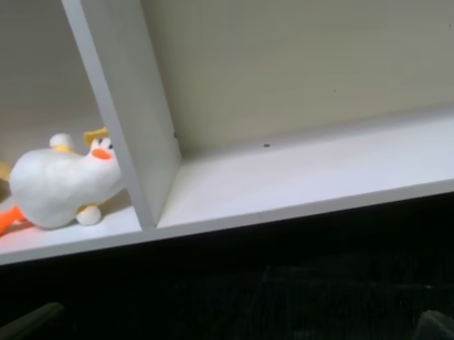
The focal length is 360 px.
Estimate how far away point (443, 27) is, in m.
0.411
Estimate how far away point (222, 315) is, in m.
0.334
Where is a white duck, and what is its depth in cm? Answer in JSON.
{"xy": [63, 182], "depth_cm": 32.0}
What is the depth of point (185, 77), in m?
0.432
